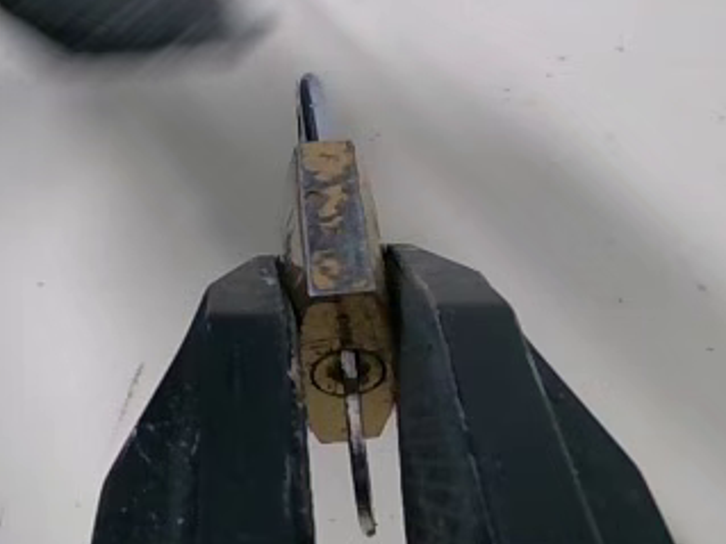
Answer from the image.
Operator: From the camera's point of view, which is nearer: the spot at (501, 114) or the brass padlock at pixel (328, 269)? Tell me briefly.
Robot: It looks like the brass padlock at pixel (328, 269) is nearer.
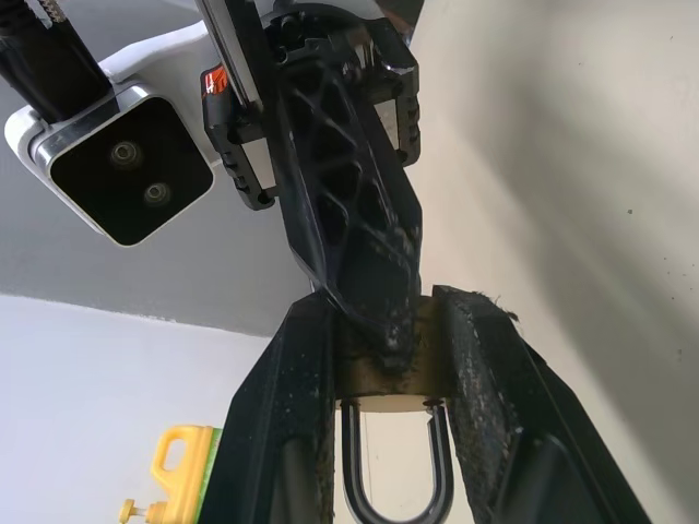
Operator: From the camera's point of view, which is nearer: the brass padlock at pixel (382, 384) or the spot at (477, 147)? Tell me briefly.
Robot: It looks like the brass padlock at pixel (382, 384) is nearer.
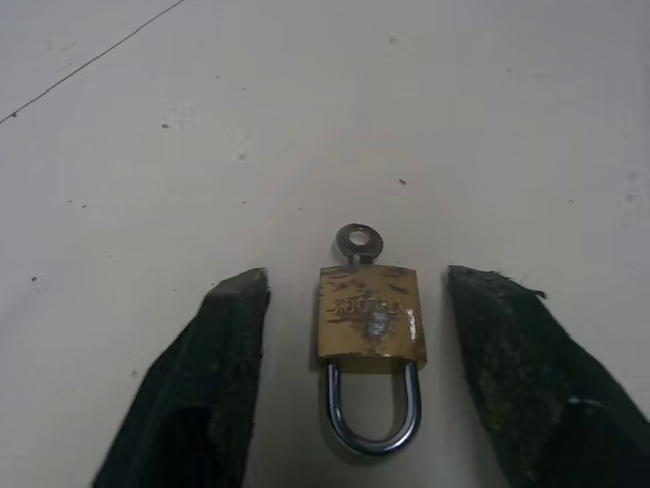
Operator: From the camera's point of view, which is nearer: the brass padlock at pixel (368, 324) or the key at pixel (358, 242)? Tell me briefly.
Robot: It looks like the brass padlock is nearer.
